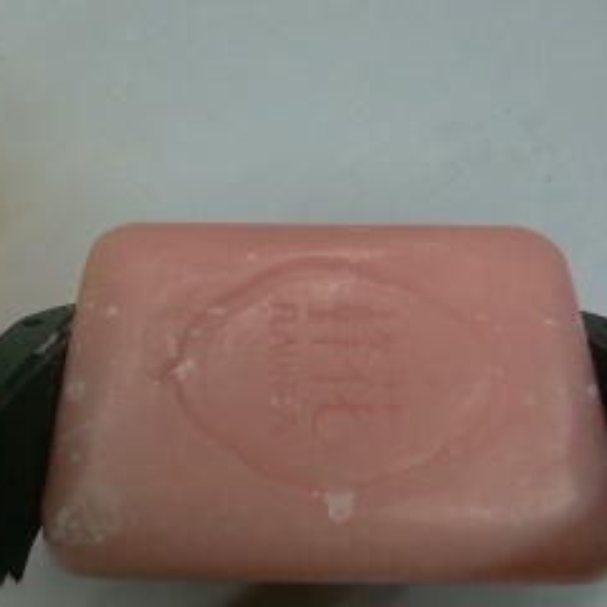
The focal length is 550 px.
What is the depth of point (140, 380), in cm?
7.3
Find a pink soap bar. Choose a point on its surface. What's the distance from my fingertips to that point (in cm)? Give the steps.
Where the fingertips would meet: at (304, 340), depth ≈ 11.4 cm
Pink soap bar: at (330, 418), depth ≈ 7.0 cm
Forward = object depth − fingertip depth = 7.0 − 11.4 = -4.4 cm
Right of the fingertips ≈ 0.0 cm
Down from the fingertips ≈ 0.7 cm
Distance = √(forward² + right² + down²) = √((-4.4)² + 0.0² + 0.7²) = 4.5 cm
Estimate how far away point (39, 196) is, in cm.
14.4
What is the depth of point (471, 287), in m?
0.08
